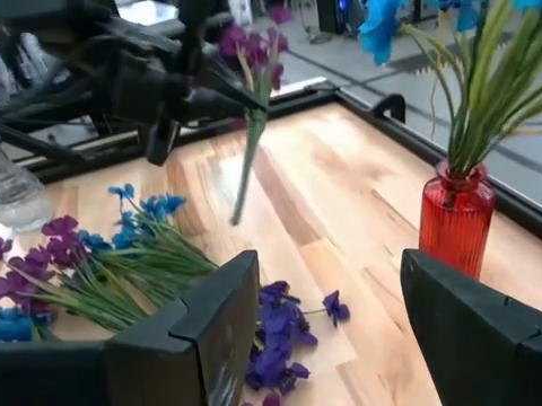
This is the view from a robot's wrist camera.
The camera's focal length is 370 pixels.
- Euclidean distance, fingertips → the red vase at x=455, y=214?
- approx 18.7 cm
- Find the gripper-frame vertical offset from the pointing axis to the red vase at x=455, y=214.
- down 4.2 cm
